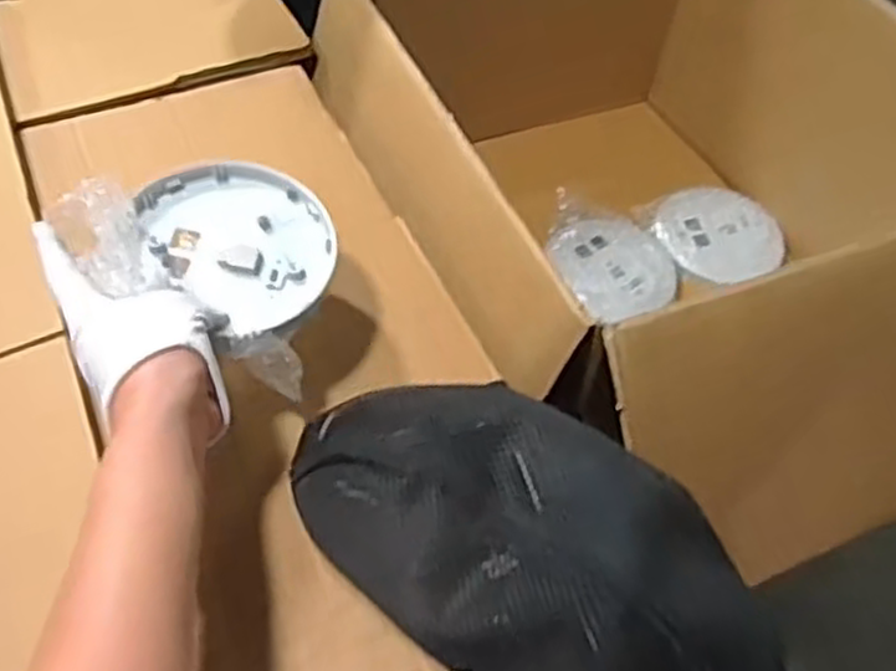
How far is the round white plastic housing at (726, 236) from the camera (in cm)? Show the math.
Opposite edges: (652, 234), (784, 235)
Real size ≈ 14.2 cm
Size in the image = √((784 - 652)² + (235 - 234)²) = 132 px
Focal length ≈ 910 px
Distance = focal length · real size / size in the image = 910 · 14.2 / 132 = 97.9 cm
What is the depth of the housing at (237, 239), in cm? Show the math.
Opposite edges: (143, 234), (337, 234)
Real size ≈ 12.2 cm
Size in the image = 337 - 143 = 194 px
Distance = focal length · real size / size in the image = 910 · 12.2 / 194 = 57.2 cm
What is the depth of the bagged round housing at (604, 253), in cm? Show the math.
Opposite edges: (561, 196), (651, 314)
Real size ≈ 15.2 cm
Size in the image = √((651 - 561)² + (314 - 196)²) = 148 px
Distance = focal length · real size / size in the image = 910 · 15.2 / 148 = 93.5 cm
